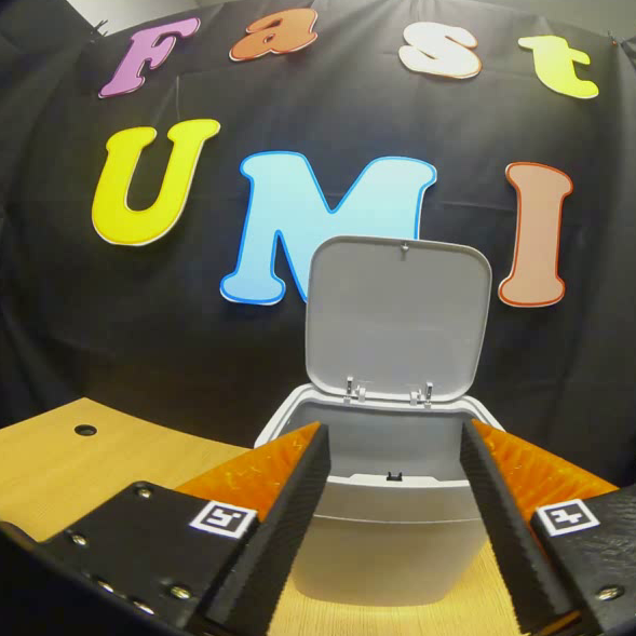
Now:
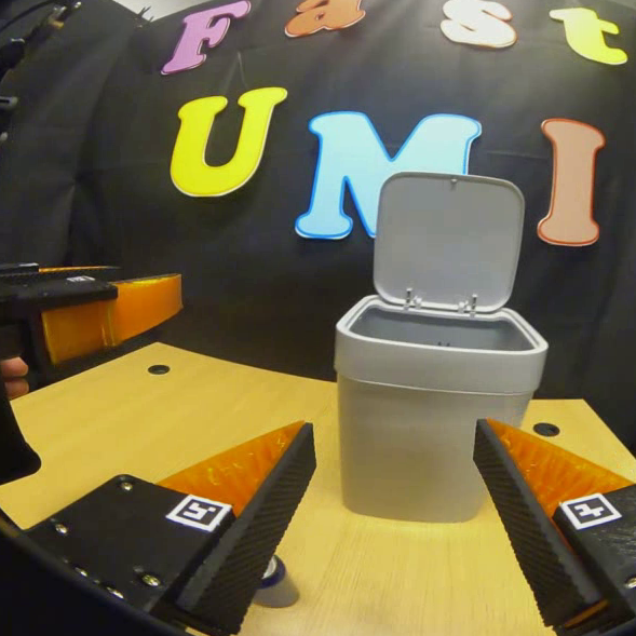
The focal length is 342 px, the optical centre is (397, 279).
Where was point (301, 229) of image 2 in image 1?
[227, 291]
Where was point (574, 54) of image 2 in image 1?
[543, 87]
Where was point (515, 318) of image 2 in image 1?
[476, 407]
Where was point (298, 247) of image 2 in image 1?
[224, 311]
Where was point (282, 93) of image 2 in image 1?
[214, 126]
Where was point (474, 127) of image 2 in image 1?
[429, 173]
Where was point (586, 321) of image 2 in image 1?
[551, 383]
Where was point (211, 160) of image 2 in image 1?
[133, 202]
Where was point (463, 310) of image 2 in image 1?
[416, 400]
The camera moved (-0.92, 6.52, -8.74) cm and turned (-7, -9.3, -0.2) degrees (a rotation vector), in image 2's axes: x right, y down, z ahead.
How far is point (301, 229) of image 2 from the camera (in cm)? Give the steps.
In image 1: (227, 291)
Lens distortion: too large to triangulate
Depth by eye ≈ 67.7 cm
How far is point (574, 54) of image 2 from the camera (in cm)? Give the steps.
In image 1: (543, 87)
Lens distortion: too large to triangulate
Depth by eye ≈ 58.5 cm
